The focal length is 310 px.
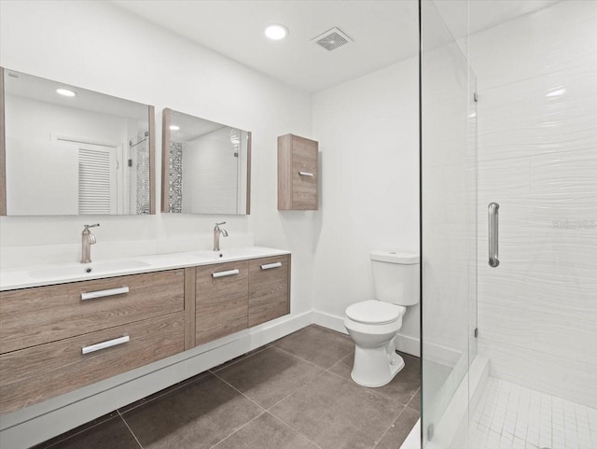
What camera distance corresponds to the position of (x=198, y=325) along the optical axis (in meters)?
1.75

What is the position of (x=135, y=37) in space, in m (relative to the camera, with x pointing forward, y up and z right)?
(1.91, 1.17, -1.02)

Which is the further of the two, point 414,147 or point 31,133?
point 414,147

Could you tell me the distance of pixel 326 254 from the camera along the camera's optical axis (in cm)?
311

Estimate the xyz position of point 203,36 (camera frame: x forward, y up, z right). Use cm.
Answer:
(215, 132, -66)

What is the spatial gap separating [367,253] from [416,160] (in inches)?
35.5

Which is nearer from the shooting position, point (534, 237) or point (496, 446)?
point (496, 446)

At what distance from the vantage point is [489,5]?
6.10 ft

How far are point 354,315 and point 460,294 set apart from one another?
2.29ft

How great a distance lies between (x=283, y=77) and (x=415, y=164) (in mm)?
1429

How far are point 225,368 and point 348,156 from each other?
6.86 feet

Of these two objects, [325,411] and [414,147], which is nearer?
[325,411]

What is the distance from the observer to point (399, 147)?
2566 mm

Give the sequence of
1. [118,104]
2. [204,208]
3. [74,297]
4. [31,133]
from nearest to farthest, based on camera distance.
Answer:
1. [74,297]
2. [31,133]
3. [118,104]
4. [204,208]

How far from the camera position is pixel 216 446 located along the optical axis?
4.92 ft

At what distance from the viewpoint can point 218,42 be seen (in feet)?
7.29

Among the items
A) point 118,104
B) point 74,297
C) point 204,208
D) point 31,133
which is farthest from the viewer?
point 204,208

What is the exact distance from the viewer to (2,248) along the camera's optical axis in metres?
1.47

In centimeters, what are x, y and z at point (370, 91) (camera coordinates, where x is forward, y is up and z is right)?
(275, 120, 65)

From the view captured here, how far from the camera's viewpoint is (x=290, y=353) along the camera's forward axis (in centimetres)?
250

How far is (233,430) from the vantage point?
5.28 feet

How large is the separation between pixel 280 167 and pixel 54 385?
2.13 metres

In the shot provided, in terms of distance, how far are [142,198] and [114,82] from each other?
0.70m
